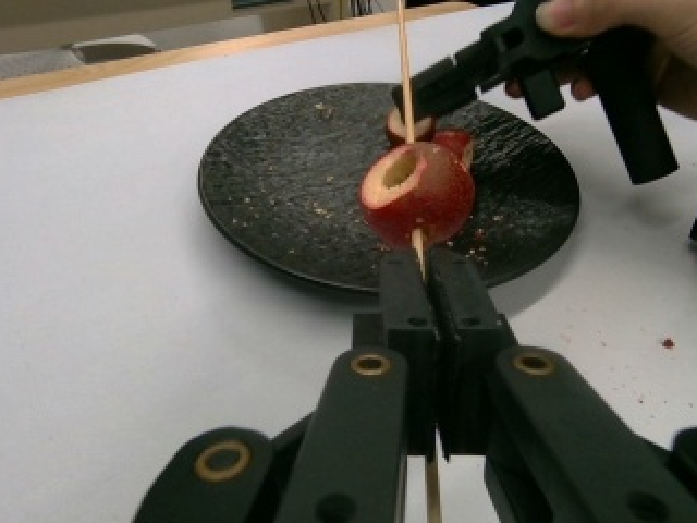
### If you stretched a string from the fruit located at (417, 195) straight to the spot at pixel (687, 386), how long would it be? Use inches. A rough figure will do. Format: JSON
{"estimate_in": 6}

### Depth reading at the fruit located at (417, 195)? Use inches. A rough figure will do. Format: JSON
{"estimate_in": 6}

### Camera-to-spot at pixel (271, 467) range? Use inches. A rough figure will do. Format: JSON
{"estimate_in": 2}

